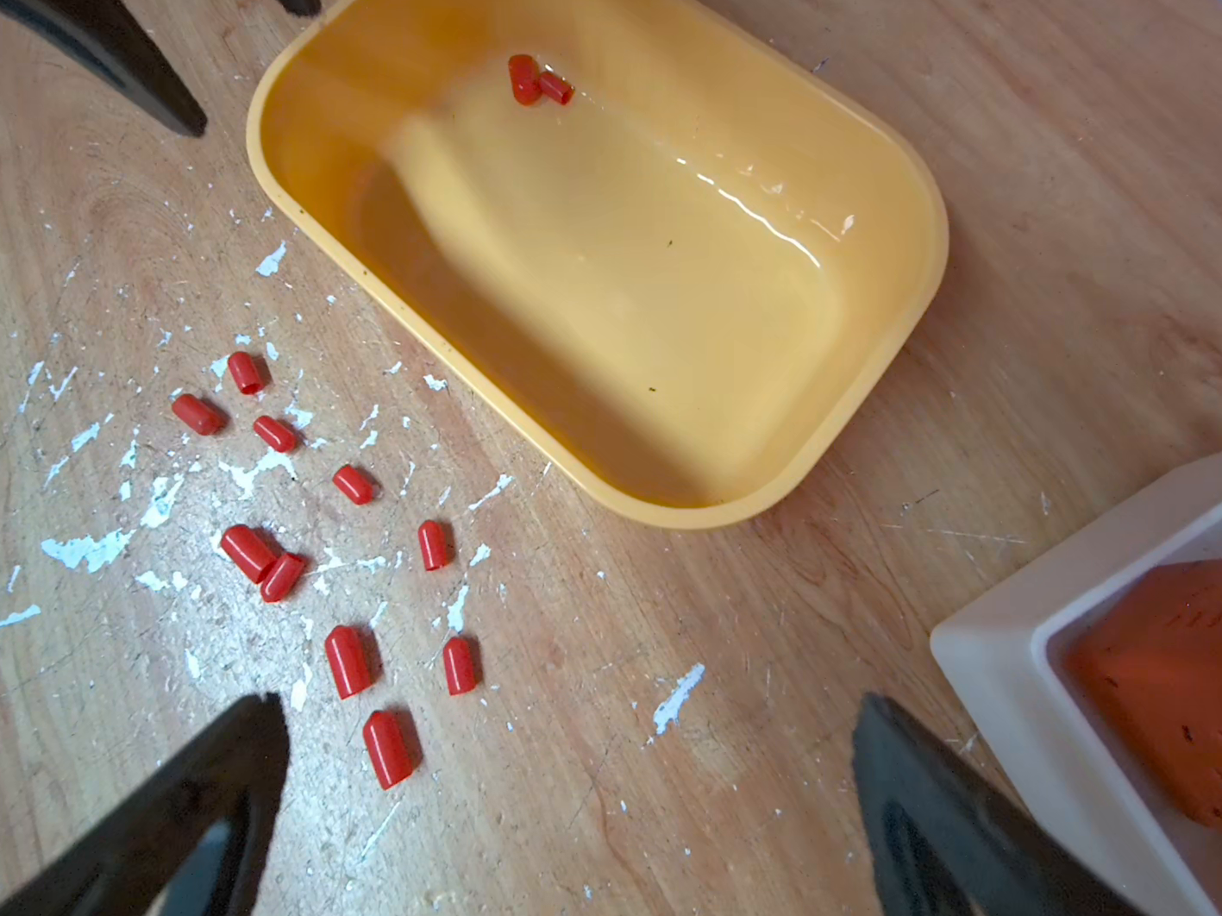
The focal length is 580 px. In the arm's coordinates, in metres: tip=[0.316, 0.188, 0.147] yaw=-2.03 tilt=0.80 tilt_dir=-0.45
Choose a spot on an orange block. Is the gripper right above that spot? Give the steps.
Orange block: at (1219, 703)
Where the gripper would land: (587, 670)
Offset right in the picture ≈ 0.178 m
Offset up in the picture ≈ -0.003 m
Picture right, in the arm's axes = (cos(yaw), sin(yaw)) = (cos(-2.03), sin(-2.03)) = (-0.443, -0.896)
Picture up, in the arm's axes = (-sin(yaw), cos(yaw)) = (0.896, -0.443)
Move = offset right · picture right + offset up · picture up = 0.178 · (-0.443, -0.896) + (-0.003) · (0.896, -0.443) = (-0.082, -0.158) m
Target = tip + move = (0.316, 0.188) + (-0.082, -0.158) = (0.234, 0.030) m
Length of the move = √((-0.082)² + (-0.158)²) = 0.178 m
Lined up (within 0.02 m)? 0.178 ≥ 0.02, so no
